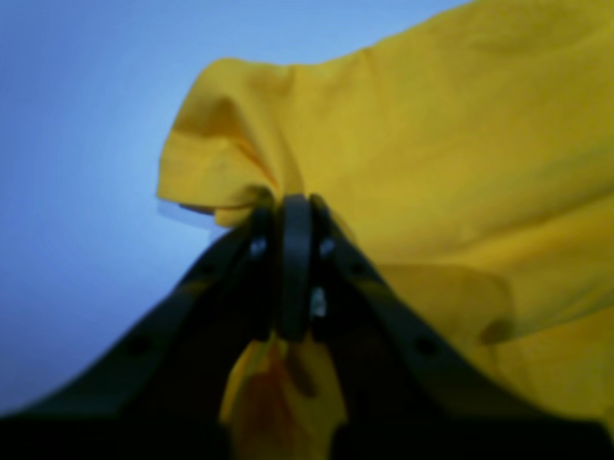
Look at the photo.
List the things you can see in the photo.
Yellow cloth, dark gripper fingers, bluish surface
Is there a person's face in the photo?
No, there isn't.
Distance from the surface at (34, 241) to the surface at (306, 94)?
12.6 centimeters.
What is the distance between the surface at (107, 50) and the yellow cloth at pixel (446, 127), measured point to point?
13.9 centimeters.
Distance of the surface at (503, 58) from the lens?
13.6 centimeters.
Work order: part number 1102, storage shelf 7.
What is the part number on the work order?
1102
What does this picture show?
A dark gripper is holding or pressing against a piece of fabric above a plain bluish surface.
I want to know how far the yellow cloth at pixel (446, 127) is from the camera.
13.2 centimeters.
